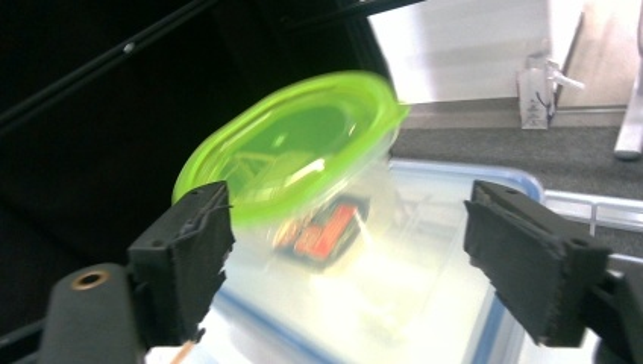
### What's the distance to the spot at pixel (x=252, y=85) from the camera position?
Roughly 1328 mm

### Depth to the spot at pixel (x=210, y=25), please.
Roughly 1160 mm

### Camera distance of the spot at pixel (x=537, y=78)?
Roughly 1336 mm

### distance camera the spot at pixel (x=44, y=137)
Roughly 912 mm

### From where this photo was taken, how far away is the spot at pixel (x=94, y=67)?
Roughly 951 mm

